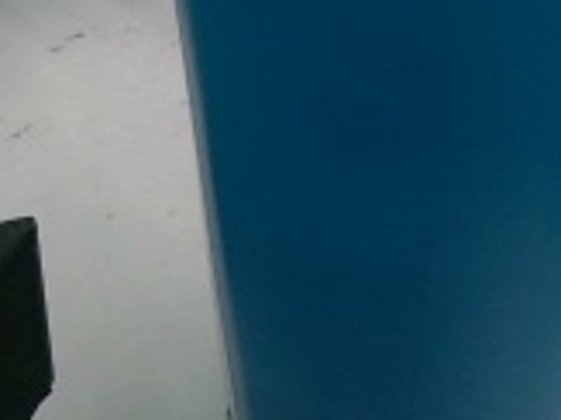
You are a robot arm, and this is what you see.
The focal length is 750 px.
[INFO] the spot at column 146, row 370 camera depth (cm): 17
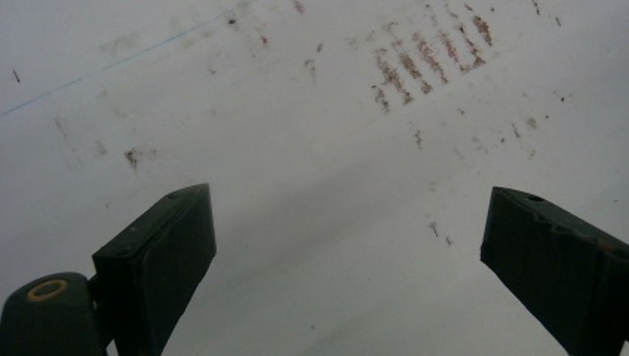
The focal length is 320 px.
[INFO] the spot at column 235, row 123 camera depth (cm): 15
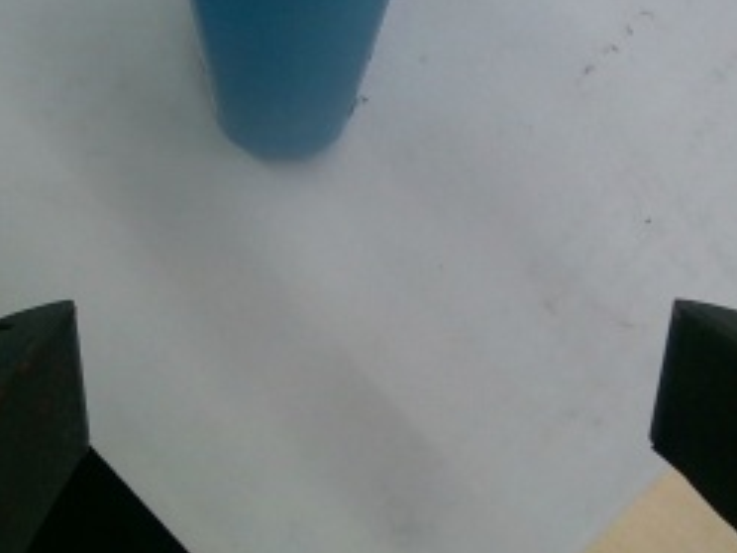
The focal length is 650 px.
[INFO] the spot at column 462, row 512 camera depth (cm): 21
